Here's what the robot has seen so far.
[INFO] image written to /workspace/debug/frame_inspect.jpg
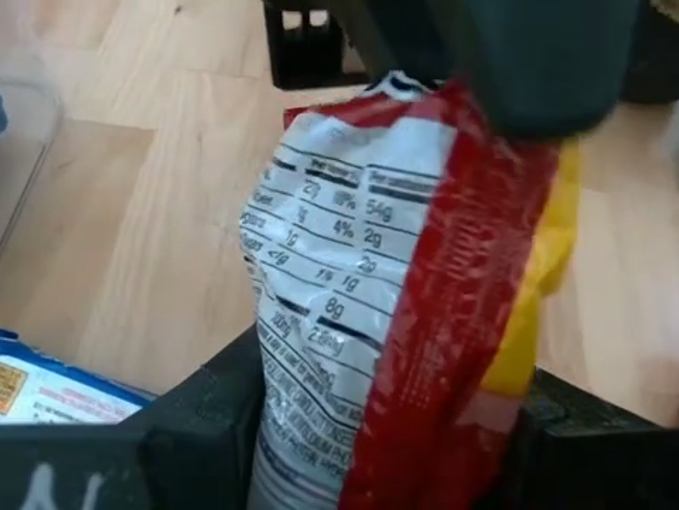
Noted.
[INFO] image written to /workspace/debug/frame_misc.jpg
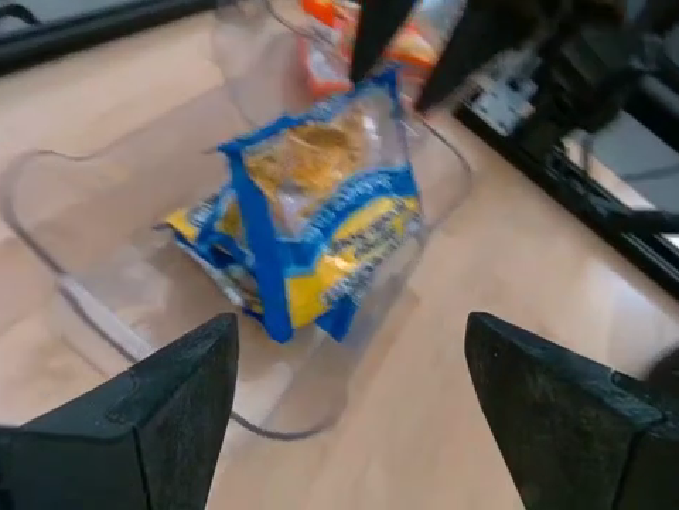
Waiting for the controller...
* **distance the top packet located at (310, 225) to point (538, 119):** 416 millimeters
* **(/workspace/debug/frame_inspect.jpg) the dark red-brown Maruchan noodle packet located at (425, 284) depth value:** 57 millimeters
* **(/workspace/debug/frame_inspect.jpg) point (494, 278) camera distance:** 56 millimeters
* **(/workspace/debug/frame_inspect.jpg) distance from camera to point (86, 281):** 190 millimeters
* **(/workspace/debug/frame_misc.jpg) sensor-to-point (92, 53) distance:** 369 millimeters
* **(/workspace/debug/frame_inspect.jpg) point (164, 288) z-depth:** 192 millimeters
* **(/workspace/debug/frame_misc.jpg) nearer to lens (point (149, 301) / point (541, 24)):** Point (541, 24)
